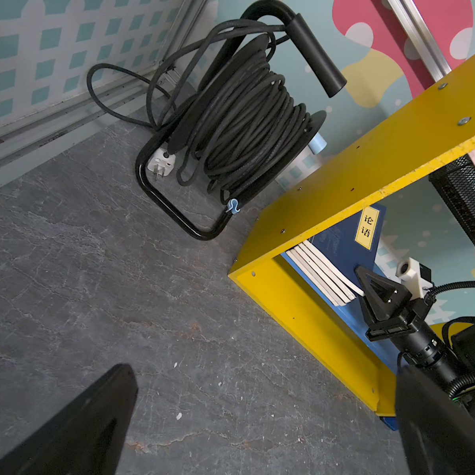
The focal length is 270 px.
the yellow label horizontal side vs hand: Right
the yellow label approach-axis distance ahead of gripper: 38.0 centimetres
